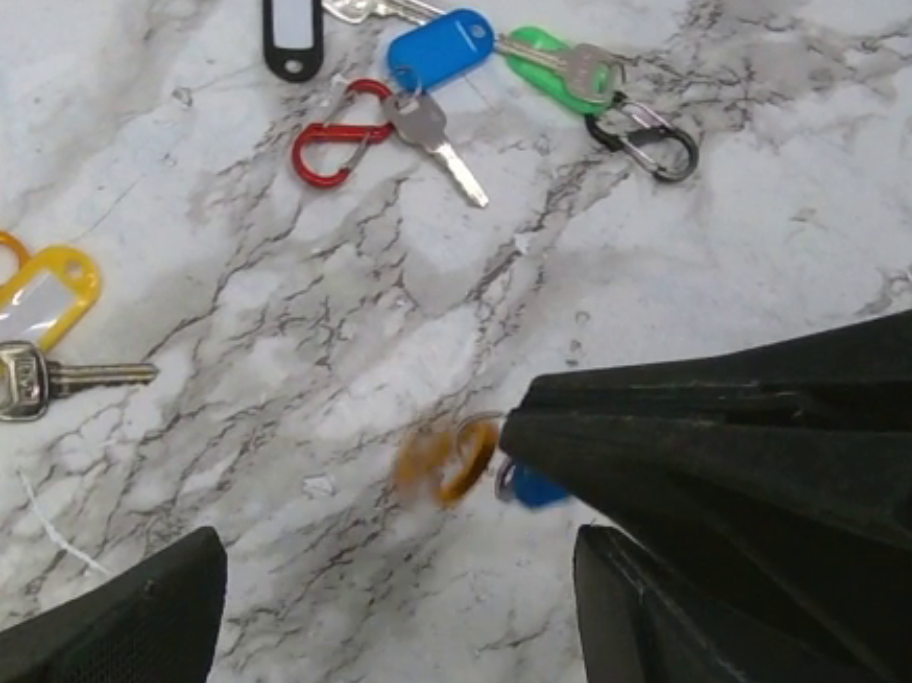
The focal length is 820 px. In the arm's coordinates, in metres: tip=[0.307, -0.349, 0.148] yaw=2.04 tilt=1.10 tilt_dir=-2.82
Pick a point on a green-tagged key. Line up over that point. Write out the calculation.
Green-tagged key: at (549, 61)
Going straight down, the gripper lands at: (305, 577)
Error right in the picture ≈ 0.090 m
Error up in the picture ≈ 0.202 m
Picture right, in the arm's axes = (cos(yaw), sin(yaw)) = (cos(2.04), sin(2.04)) = (-0.452, 0.892)
Picture up, in the arm's axes = (-sin(yaw), cos(yaw)) = (-0.892, -0.452)
Move = error right × picture right + error up × picture up = 0.090 × (-0.452, 0.892) + 0.202 × (-0.892, -0.452) = (-0.221, -0.011) m
New position = tip + move = (0.307, -0.349) + (-0.221, -0.011) = (0.086, -0.360) m
Distance to move = √((-0.221)² + (-0.011)²) = 0.221 m
Lined up already (within 0.02 m)? 0.221 ≥ 0.02, so no
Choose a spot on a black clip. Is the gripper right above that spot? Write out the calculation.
Black clip: at (641, 136)
Going straight down, the gripper lands at: (305, 577)
Error right in the picture ≈ 0.130 m
Error up in the picture ≈ 0.177 m
Picture right, in the arm's axes = (cos(yaw), sin(yaw)) = (cos(2.04), sin(2.04)) = (-0.452, 0.892)
Picture up, in the arm's axes = (-sin(yaw), cos(yaw)) = (-0.892, -0.452)
Move = error right × picture right + error up × picture up = 0.130 × (-0.452, 0.892) + 0.177 × (-0.892, -0.452) = (-0.217, 0.036) m
New position = tip + move = (0.307, -0.349) + (-0.217, 0.036) = (0.090, -0.313) m
Distance to move = √((-0.217)² + 0.036²) = 0.220 m
Lined up (within 0.02 m)? 0.220 ≥ 0.02, so no
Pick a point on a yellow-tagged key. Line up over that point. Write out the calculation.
Yellow-tagged key: at (15, 328)
Going straight down, the gripper lands at: (305, 577)
Error right in the picture ≈ -0.093 m
Error up in the picture ≈ 0.075 m
Picture right, in the arm's axes = (cos(yaw), sin(yaw)) = (cos(2.04), sin(2.04)) = (-0.452, 0.892)
Picture up, in the arm's axes = (-sin(yaw), cos(yaw)) = (-0.892, -0.452)
Move = error right × picture right + error up × picture up = -0.093 × (-0.452, 0.892) + 0.075 × (-0.892, -0.452) = (-0.025, -0.117) m
New position = tip + move = (0.307, -0.349) + (-0.025, -0.117) = (0.282, -0.466) m
Distance to move = √((-0.025)² + (-0.117)²) = 0.120 m
Lined up already (within 0.02 m)? 0.120 ≥ 0.02, so no
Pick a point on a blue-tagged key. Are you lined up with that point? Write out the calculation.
Blue-tagged key: at (443, 46)
Going straight down, the gripper lands at: (305, 577)
Error right in the picture ≈ 0.045 m
Error up in the picture ≈ 0.200 m
Picture right, in the arm's axes = (cos(yaw), sin(yaw)) = (cos(2.04), sin(2.04)) = (-0.452, 0.892)
Picture up, in the arm's axes = (-sin(yaw), cos(yaw)) = (-0.892, -0.452)
Move = error right × picture right + error up × picture up = 0.045 × (-0.452, 0.892) + 0.200 × (-0.892, -0.452) = (-0.199, -0.050) m
New position = tip + move = (0.307, -0.349) + (-0.199, -0.050) = (0.108, -0.399) m
Distance to move = √((-0.199)² + (-0.050)²) = 0.205 m
Lined up (within 0.02 m)? 0.205 ≥ 0.02, so no
